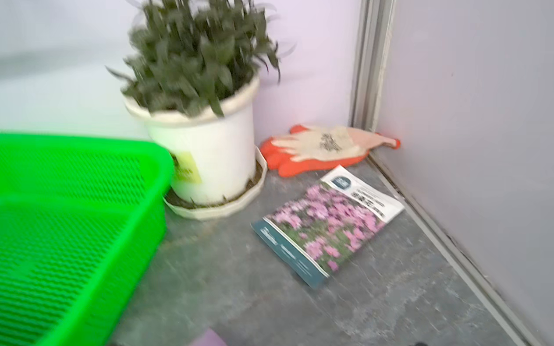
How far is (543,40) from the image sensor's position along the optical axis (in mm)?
278

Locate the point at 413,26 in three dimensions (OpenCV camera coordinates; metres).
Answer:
(0.181, -0.181, 0.422)

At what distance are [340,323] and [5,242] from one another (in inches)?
17.17

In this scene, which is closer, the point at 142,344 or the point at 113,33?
the point at 142,344

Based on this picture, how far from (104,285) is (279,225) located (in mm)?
206

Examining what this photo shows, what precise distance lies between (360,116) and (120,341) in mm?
482

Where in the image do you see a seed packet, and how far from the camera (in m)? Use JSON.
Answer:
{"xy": [328, 225], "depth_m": 0.363}

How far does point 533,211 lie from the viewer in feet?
1.011

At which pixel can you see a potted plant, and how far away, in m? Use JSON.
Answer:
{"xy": [204, 75], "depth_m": 0.301}

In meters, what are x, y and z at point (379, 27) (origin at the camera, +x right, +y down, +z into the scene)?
(0.153, -0.203, 0.474)

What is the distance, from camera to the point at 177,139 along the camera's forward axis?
1.092ft

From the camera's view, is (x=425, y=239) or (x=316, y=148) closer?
(x=425, y=239)

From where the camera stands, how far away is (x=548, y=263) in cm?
30.0

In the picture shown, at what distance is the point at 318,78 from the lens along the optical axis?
511mm

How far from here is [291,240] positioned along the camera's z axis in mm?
351

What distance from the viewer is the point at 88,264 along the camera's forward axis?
1.113 feet

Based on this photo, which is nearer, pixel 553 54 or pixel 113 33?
pixel 553 54

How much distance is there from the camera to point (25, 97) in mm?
384

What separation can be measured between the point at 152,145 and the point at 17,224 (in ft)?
0.793
